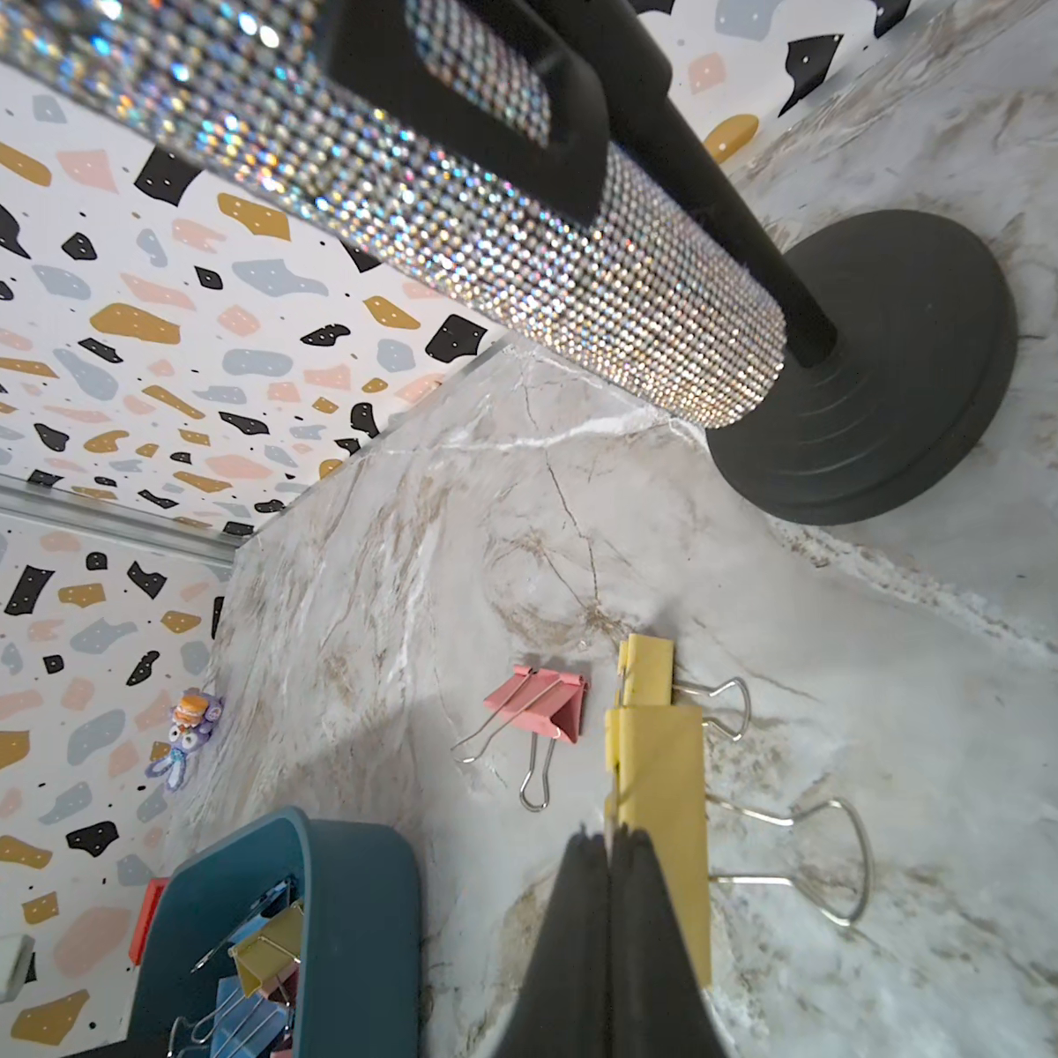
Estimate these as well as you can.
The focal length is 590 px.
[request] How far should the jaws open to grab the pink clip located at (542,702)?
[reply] 3.0 centimetres
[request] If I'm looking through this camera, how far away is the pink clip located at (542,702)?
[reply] 27.2 centimetres
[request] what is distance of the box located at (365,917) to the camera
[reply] 27.9 centimetres
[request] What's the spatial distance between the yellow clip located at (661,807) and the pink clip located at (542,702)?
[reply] 16.0 centimetres
